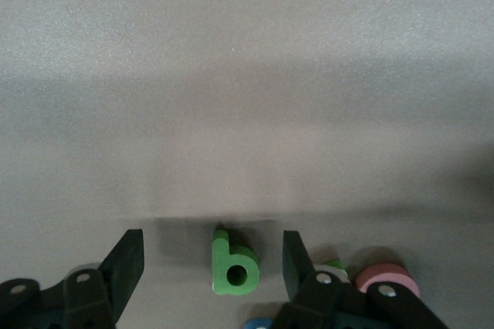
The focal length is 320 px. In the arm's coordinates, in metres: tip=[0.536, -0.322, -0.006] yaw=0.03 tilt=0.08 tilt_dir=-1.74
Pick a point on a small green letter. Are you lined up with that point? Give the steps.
Small green letter: at (235, 263)
Going straight down, the gripper lands at: (212, 255)
Error right in the picture: about 0.013 m
Error up in the picture: about -0.001 m
Picture right, in the arm's axes = (cos(yaw), sin(yaw)) = (cos(0.03), sin(0.03)) = (1.000, 0.030)
Picture up, in the arm's axes = (-sin(yaw), cos(yaw)) = (-0.030, 1.000)
Move = error right * picture right + error up * picture up = 0.013 * (1.000, 0.030) + (-0.001) * (-0.030, 1.000) = (0.013, -0.001) m
Target = tip + move = (0.536, -0.322) + (0.013, -0.001) = (0.549, -0.323) m
Length of the move = sqrt(0.013^2 + (-0.001)^2) = 0.013 m
Lined up (within 0.02 m)? 0.013 < 0.02, so yes
